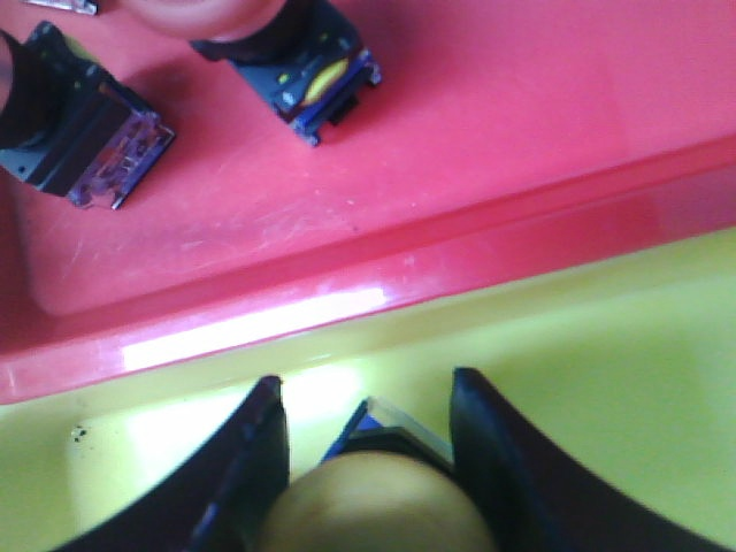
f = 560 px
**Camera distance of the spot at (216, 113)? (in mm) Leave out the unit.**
184

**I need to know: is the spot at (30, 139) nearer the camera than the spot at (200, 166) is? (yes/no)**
Yes

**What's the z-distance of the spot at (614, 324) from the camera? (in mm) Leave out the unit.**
162

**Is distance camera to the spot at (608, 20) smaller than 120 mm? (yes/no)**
No

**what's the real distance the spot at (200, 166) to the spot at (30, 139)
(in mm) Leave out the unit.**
51

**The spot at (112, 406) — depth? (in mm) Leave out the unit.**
183

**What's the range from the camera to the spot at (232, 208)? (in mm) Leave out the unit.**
181

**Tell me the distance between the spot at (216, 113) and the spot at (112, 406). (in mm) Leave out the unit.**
100

